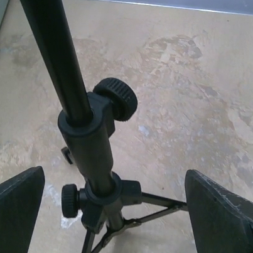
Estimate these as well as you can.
1. What's the distance from my viewpoint to the black tripod mic holder at column 85, row 136? (in inches) Leave out the unit.
4.1
2. For this image, is the camera closer to the bench at column 246, row 104 or not, when compared with pixel column 144, row 251?
no
3. which one is more distant pixel column 243, row 73 or pixel column 7, row 53
pixel column 7, row 53
4. Tell me: pixel column 116, row 45 or pixel column 125, row 159, which is nearer the camera?
pixel column 125, row 159
5. Let me know the depth of pixel column 137, row 242. (in inches) Leave out the unit.
9.1
6. Under 30 inches from the camera, pixel column 51, row 84?
yes
